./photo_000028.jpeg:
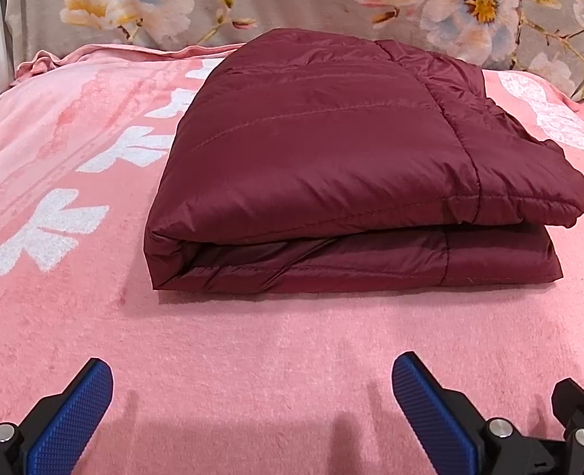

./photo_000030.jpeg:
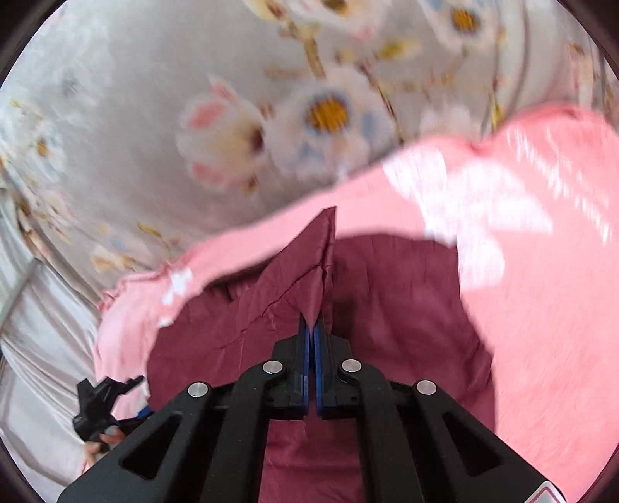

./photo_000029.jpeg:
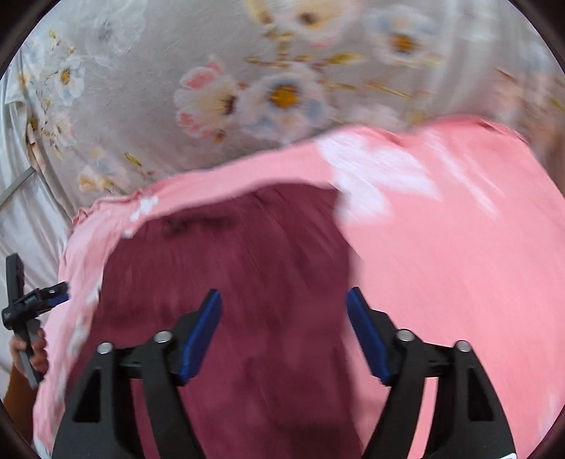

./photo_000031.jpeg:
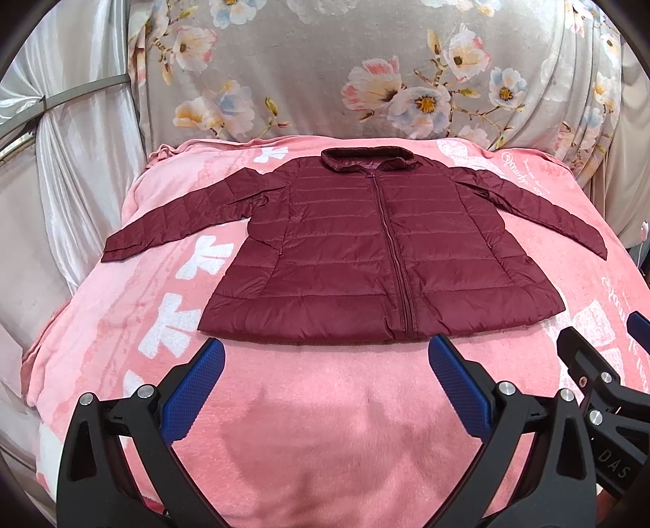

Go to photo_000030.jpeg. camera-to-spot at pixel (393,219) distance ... 33.0 cm
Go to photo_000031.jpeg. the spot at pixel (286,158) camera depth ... 66.0 cm
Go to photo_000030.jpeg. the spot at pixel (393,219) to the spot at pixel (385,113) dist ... 18.2 cm
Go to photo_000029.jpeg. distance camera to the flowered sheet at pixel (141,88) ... 33.5 cm
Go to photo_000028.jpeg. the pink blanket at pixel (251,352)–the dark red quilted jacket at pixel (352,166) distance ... 9.2 cm
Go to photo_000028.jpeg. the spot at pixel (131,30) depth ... 54.1 cm
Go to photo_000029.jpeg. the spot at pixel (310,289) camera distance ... 25.5 cm
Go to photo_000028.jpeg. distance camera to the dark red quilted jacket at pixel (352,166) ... 14.0 cm
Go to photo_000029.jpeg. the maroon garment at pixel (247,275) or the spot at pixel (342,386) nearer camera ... the spot at pixel (342,386)
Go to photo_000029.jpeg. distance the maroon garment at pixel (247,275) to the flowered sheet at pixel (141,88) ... 48.2 cm
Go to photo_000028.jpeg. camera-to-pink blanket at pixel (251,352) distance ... 15.0 cm
